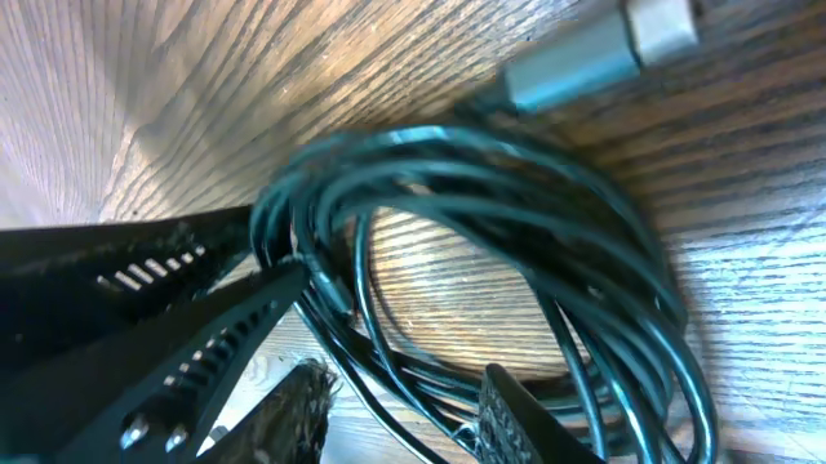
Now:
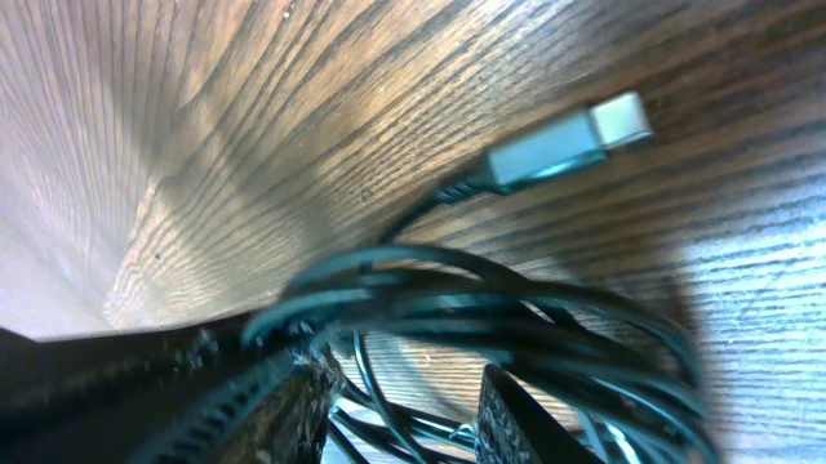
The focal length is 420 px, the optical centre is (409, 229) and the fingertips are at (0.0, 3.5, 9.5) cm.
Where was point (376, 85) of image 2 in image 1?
[367, 23]
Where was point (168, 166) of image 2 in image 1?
[145, 113]
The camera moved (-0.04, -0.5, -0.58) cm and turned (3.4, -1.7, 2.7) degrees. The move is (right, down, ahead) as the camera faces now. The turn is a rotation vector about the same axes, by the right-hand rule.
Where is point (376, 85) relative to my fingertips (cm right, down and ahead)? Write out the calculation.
In image 1: (367, 23)
Lens distortion: small
Without the rotation = (367, 23) rotated by (-3.4, 1.7, -2.7) degrees = (372, 55)
Shift in y = 55 - 85 = -30 px
Pixels from centre = 55 - 229 = -174 px
Depth = (focal length * move down - pixels from centre * move ahead) / shift = (420 * (-0.5) - (-174) * (-0.58)) / (-30) = (-210 - 100.92) / (-30) = -310.92 / (-30) = 10.4 cm
Right of the camera = (x - centre x) * depth / focal length = (376 - 409) * 10.4 / 420 = -0.8 cm
Down from the camera = (y - centre y) * depth / focal length = (85 - 229) * 10.4 / 420 = -3.6 cm
From the fingertips = (right, down, depth) - fingertips = (-0.8, -3.6, 10.4) - (0.0, 3.5, 9.5) = (-0.8, -7.1, 0.9) cm
Between the fingers? no
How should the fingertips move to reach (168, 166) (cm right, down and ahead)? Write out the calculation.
In image 1: (145, 113)
Lens distortion: small
Without the rotation = (145, 113) rotated by (-3.4, 1.7, -2.7) degrees = (161, 153)
Shift in y = 153 - 166 = -13 px
Pixels from centre = 153 - 229 = -76 px
Depth = (focal length * move down - pixels from centre * move ahead) / shift = (420 * (-0.5) - (-76) * (-0.58)) / (-13) = (-210 - 44.08) / (-13) = -254.08 / (-13) = 19.5 cm
Right of the camera = (x - centre x) * depth / focal length = (168 - 409) * 19.5 / 420 = -11.2 cm
Down from the camera = (y - centre y) * depth / focal length = (166 - 229) * 19.5 / 420 = -2.9 cm
From the fingertips = (right, down, depth) - fingertips = (-11.2, -2.9, 19.5) - (0.0, 3.5, 9.5) = (-11.2, -6.4, 10.0) cm
Between the fingers? no
